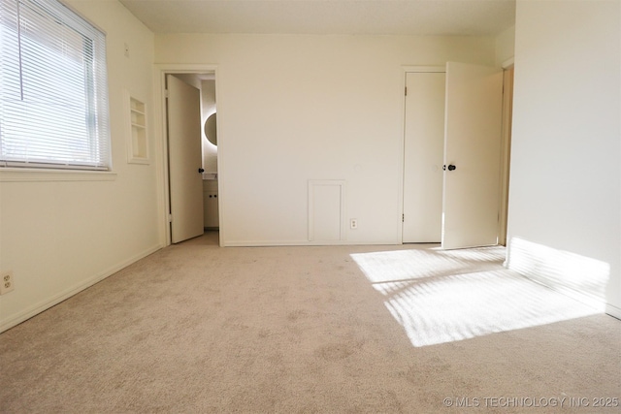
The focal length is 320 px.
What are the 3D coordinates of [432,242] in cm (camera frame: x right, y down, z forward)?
(148, 44, 393)

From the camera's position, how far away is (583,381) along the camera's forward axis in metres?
1.26

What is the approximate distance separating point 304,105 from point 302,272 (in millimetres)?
1976

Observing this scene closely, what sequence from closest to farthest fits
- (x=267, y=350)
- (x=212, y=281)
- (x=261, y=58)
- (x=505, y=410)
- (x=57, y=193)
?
1. (x=505, y=410)
2. (x=267, y=350)
3. (x=57, y=193)
4. (x=212, y=281)
5. (x=261, y=58)

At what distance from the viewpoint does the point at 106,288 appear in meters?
2.37

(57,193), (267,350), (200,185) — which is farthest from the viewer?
(200,185)

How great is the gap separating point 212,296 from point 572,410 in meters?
1.92

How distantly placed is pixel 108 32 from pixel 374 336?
3.14 meters

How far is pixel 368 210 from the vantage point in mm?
3832

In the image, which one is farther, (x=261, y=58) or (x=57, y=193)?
(x=261, y=58)

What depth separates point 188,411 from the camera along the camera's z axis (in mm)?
1104

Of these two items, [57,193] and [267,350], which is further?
[57,193]

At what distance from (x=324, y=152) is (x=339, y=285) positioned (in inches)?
71.3

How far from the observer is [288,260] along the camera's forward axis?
124 inches

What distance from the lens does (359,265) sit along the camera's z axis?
2.97 m

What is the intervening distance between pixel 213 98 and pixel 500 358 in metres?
4.94

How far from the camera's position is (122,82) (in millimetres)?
2957

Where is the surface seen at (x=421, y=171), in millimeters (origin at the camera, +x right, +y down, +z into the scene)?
(1321, -427, 3840)

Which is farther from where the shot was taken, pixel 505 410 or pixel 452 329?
pixel 452 329

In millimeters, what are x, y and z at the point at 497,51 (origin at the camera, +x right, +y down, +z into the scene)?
(2171, -1804, 3754)

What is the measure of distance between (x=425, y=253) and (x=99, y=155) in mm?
3167

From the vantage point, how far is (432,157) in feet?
12.6

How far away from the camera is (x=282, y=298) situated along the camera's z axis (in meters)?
2.17
